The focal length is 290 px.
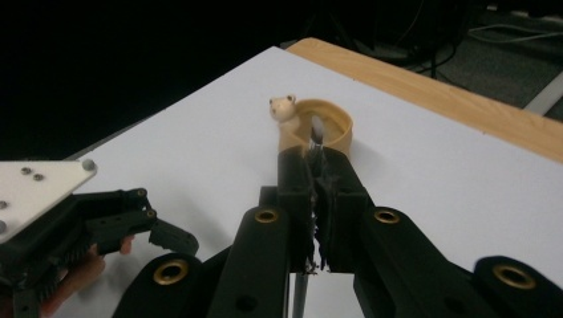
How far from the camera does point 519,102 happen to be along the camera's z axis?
48.26 inches

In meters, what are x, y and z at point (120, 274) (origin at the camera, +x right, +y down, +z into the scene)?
(-0.166, 0.120, 0.298)

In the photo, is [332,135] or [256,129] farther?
[256,129]

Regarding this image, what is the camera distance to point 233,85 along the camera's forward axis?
500mm

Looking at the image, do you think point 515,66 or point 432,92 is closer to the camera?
point 432,92

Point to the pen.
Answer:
[316,134]

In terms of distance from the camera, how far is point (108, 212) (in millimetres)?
219

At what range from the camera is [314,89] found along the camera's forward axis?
461 millimetres

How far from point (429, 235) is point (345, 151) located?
11.5cm

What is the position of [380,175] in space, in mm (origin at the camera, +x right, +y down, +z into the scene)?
(116, 19, 335)

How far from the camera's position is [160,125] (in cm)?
45.4

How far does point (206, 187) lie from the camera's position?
35.8 cm

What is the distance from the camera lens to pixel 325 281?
0.266 metres

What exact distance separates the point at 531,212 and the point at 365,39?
1.351 meters

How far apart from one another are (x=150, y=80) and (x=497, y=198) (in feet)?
3.891

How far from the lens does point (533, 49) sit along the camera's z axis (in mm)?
1451

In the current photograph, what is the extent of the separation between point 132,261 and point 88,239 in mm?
120
